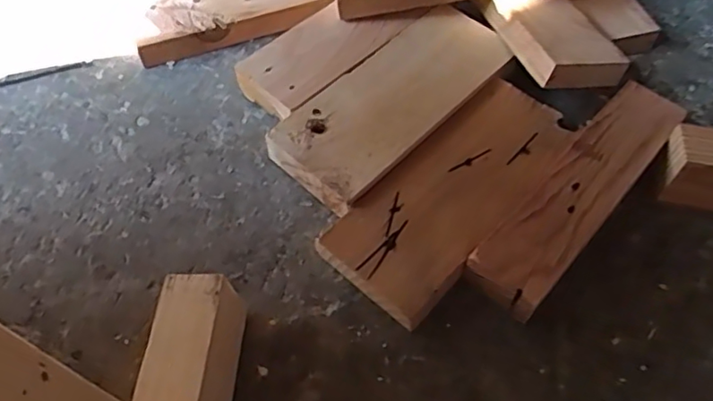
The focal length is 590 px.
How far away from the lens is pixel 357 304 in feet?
1.234

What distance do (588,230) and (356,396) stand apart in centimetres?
17.9

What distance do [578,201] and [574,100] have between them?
12.6cm

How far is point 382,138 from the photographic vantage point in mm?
414

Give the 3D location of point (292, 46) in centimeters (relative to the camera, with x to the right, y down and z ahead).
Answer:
(-5.1, -12.3, 46.9)

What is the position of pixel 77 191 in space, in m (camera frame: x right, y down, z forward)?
(-0.201, -0.006, 0.423)

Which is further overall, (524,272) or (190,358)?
(524,272)

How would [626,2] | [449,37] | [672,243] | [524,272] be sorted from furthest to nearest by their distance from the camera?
[626,2] > [449,37] > [672,243] > [524,272]

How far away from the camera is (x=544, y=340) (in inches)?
14.40

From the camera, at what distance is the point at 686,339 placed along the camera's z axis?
37.1 cm

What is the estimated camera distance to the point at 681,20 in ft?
1.773

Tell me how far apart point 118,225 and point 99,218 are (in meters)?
0.016

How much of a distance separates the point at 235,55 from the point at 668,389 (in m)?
0.405

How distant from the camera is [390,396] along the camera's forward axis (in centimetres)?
34.4

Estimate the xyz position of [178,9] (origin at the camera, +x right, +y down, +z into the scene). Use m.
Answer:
(-0.151, -0.162, 0.496)

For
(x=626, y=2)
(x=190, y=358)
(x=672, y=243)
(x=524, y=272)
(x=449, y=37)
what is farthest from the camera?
(x=626, y=2)

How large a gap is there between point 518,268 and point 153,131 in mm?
291

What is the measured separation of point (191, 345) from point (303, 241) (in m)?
0.117

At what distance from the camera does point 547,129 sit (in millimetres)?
432

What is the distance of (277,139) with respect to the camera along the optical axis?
1.352 feet

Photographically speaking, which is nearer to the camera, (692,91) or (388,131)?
(388,131)

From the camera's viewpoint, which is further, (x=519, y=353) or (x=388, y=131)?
(x=388, y=131)

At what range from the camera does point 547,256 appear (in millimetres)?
359
